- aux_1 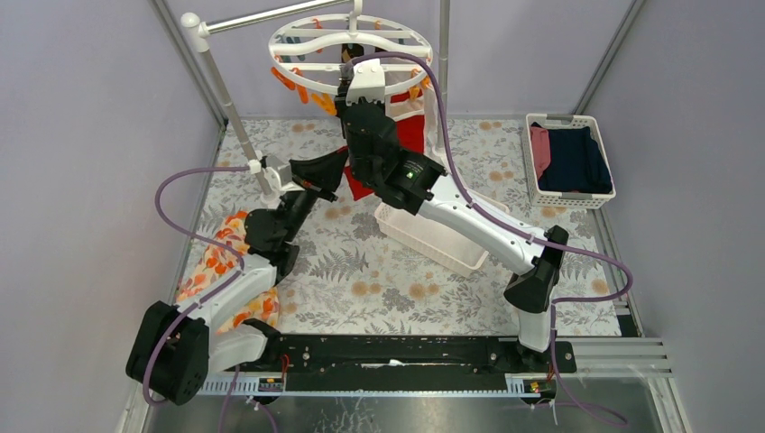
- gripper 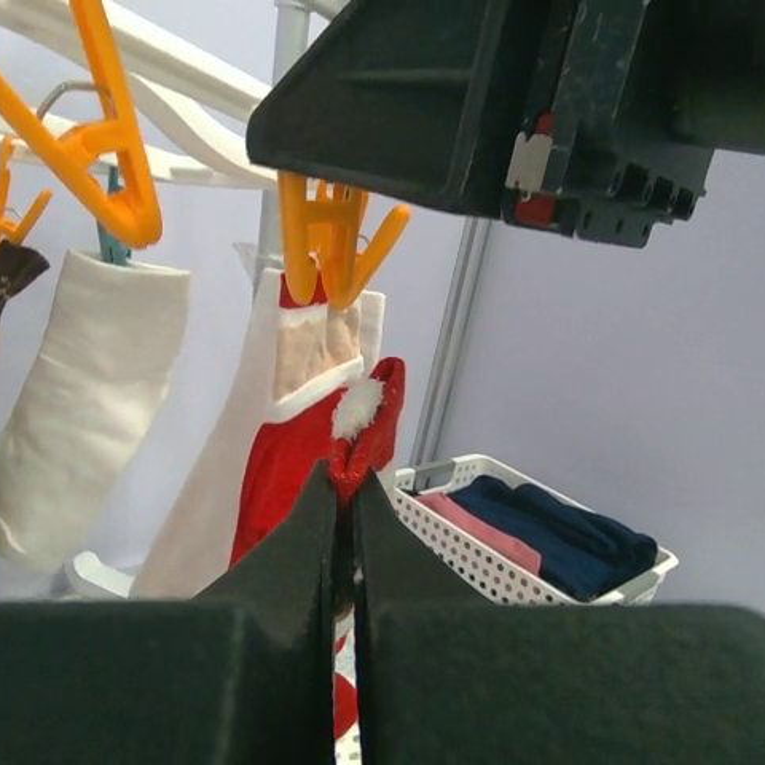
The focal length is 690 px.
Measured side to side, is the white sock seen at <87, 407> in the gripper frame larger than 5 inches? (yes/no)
No.

